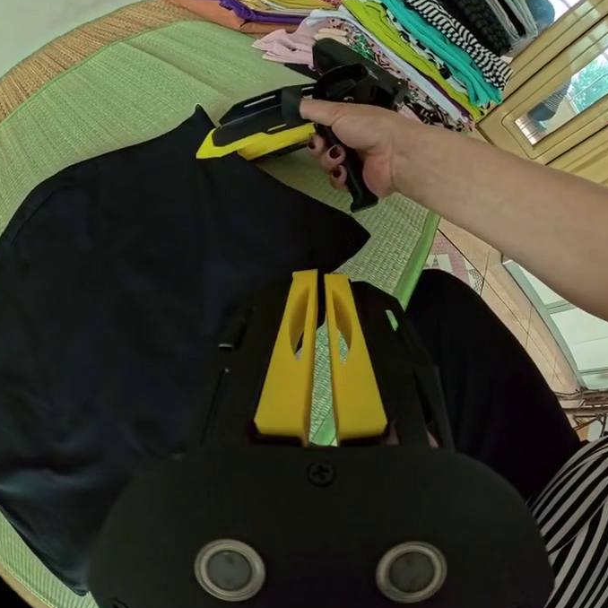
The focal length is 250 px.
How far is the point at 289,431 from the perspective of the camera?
65 mm

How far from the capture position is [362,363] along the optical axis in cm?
8.0

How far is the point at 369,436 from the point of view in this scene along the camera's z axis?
0.208 ft

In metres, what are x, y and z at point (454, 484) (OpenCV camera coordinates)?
(0.033, 0.042, 0.043)

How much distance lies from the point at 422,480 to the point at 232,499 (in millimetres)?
42

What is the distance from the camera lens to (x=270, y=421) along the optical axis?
67 mm

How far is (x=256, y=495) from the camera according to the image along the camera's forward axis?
0.046m

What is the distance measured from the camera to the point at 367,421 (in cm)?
6.6

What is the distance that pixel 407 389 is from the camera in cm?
7.1

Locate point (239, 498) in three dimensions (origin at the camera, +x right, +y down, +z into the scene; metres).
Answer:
(-0.015, 0.043, 0.046)

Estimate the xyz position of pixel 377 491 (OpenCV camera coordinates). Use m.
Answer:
(0.015, 0.041, 0.045)

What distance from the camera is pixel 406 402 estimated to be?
6.8 cm

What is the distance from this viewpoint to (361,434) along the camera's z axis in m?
0.064
